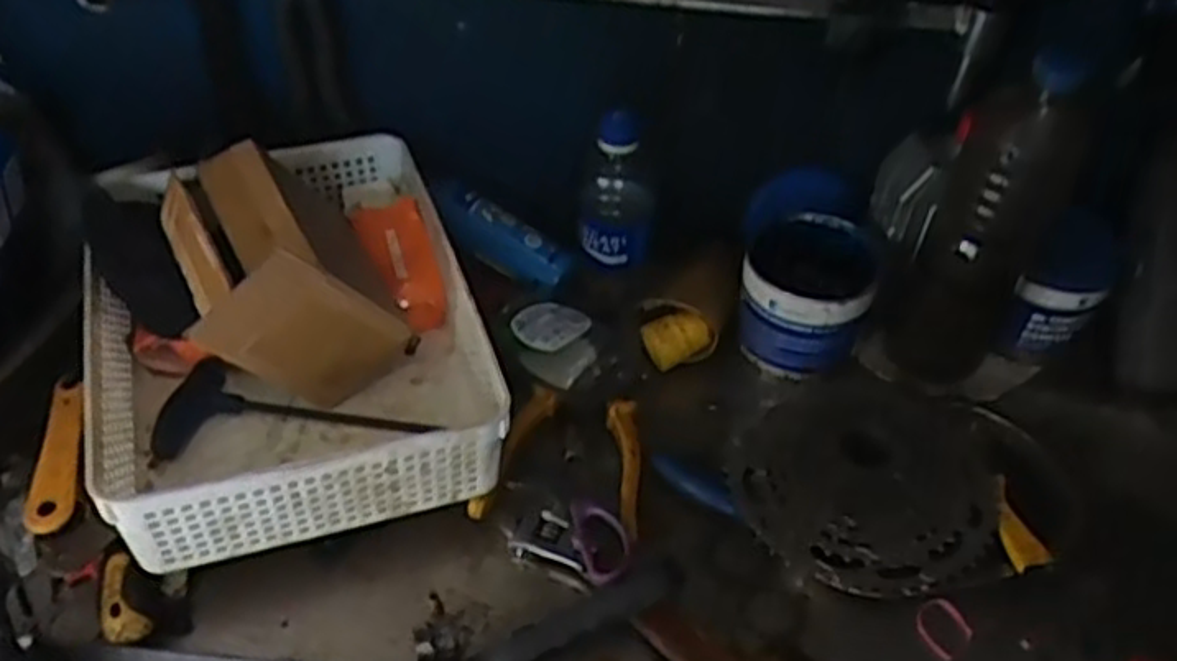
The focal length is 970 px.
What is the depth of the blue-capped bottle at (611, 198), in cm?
79.5
